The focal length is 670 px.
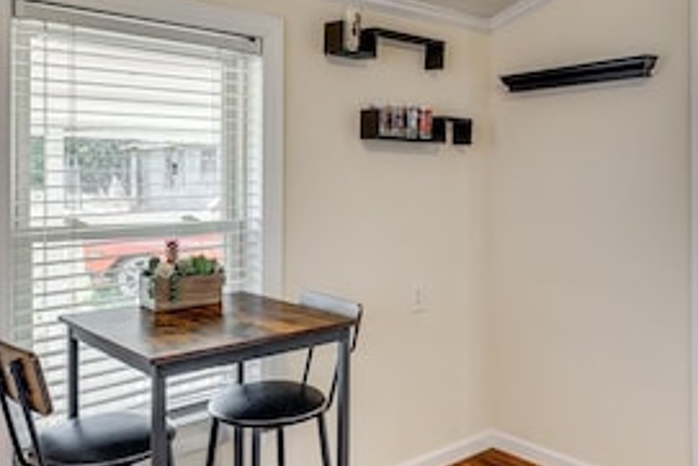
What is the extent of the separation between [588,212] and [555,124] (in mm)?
436

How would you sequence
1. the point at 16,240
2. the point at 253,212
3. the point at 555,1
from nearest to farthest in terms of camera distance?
the point at 16,240
the point at 253,212
the point at 555,1

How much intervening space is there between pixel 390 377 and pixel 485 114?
1.37 metres

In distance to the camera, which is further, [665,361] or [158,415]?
[665,361]

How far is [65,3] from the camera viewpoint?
6.72 ft

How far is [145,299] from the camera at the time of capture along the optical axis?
6.88 feet

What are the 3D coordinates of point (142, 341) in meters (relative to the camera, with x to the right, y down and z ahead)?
(-0.50, 0.26, 1.69)

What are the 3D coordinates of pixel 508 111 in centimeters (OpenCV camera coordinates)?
(79, -60, 328)

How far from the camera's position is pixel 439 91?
3.14m

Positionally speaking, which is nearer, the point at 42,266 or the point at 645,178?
the point at 42,266

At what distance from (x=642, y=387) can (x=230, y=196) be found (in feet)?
6.15

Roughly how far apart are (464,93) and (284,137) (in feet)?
3.63

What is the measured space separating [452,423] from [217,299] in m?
1.64

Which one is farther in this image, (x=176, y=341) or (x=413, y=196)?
(x=413, y=196)

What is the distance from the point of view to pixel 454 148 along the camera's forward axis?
3.26 meters

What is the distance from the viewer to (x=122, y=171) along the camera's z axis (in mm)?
2243

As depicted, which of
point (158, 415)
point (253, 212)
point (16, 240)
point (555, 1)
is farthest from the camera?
point (555, 1)

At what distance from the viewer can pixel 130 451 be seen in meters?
1.73

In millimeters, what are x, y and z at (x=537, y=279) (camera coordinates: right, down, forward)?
(902, 213, 3204)

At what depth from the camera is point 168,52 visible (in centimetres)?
231

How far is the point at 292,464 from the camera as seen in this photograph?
2.70 meters

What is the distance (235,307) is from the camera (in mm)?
2146

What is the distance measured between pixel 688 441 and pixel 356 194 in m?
1.66
